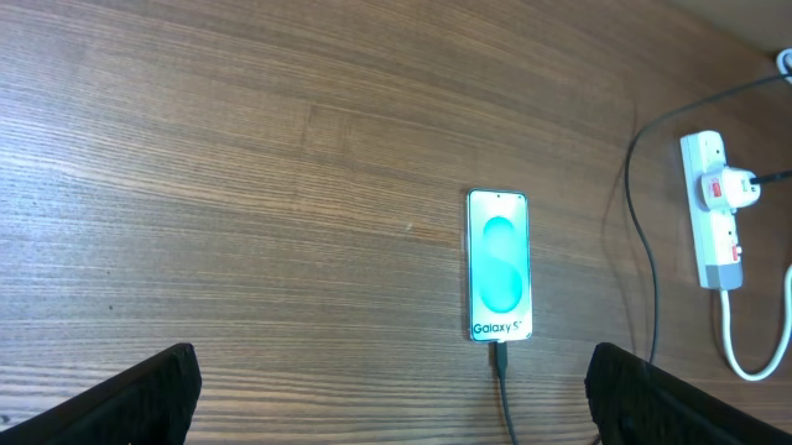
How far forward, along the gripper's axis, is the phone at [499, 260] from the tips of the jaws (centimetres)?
approx. 26.6 centimetres
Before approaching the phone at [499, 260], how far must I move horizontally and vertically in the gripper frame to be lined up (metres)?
right: 0.100 metres / down: 0.133 metres
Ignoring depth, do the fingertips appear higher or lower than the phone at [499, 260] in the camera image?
lower
